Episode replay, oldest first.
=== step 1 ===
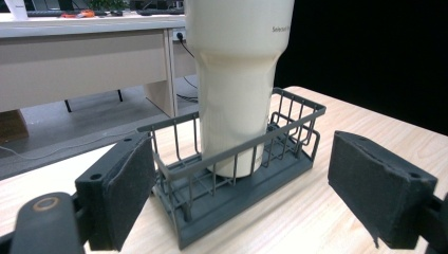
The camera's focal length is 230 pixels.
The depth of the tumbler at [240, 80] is 21 centimetres.
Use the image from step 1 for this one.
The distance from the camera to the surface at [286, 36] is 20 centimetres.
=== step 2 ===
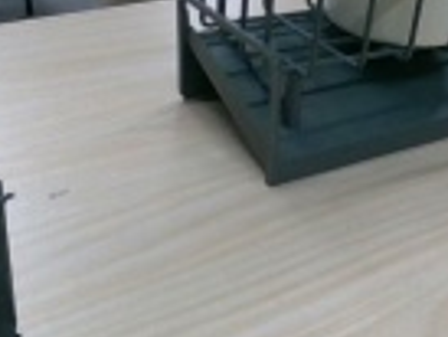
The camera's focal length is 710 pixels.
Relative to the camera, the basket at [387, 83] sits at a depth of 36 centimetres.
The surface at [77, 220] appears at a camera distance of 28 centimetres.
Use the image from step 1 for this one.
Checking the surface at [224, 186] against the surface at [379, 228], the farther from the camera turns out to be the surface at [224, 186].
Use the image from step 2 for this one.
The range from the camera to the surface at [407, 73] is 36 centimetres.
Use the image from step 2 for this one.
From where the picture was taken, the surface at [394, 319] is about 25 centimetres away.
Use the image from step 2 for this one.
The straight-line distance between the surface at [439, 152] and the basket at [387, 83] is 4 centimetres.
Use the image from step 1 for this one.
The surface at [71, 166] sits 35 centimetres from the camera.
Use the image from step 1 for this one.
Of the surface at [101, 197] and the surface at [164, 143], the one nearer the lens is the surface at [101, 197].
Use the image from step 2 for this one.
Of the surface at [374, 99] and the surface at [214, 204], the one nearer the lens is the surface at [214, 204].
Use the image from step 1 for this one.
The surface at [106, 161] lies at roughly 7 centimetres from the camera.
